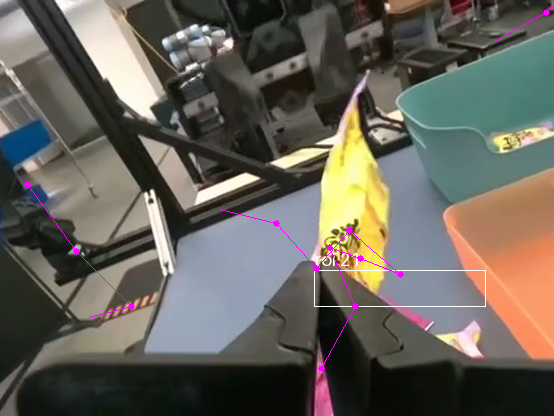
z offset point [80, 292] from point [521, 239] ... 2.17 m.
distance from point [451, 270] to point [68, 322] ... 2.41 m.
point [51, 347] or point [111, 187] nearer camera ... Point [51, 347].
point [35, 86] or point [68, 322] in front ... Point [68, 322].
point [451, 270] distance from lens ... 0.38 m.
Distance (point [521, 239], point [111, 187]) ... 4.30 m.
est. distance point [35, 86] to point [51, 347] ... 3.71 m.
